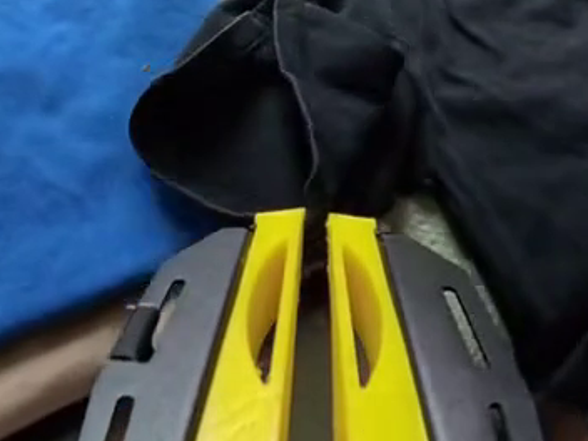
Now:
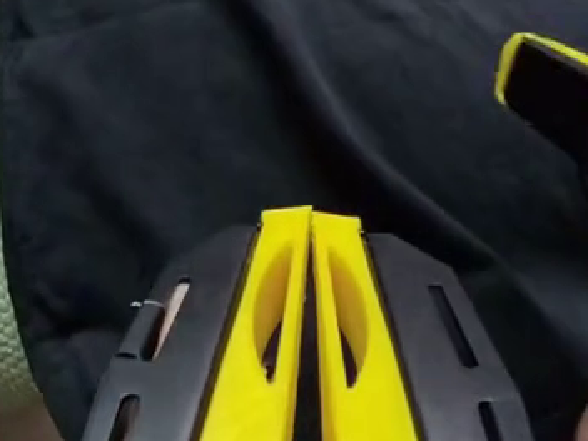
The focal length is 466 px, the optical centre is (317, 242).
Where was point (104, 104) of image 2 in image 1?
[508, 144]
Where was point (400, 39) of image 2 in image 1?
out of view
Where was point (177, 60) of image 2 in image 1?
[541, 106]
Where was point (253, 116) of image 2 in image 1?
out of view
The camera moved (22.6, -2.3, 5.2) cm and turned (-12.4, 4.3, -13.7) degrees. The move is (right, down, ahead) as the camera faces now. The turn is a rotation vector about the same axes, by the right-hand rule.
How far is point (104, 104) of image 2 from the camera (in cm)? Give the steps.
In image 1: (508, 144)
Lens distortion: too large to triangulate
Depth ≈ 21.6 cm
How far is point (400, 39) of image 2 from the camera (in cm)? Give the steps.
In image 1: out of view, so can't triangulate
Depth ≈ 23.7 cm
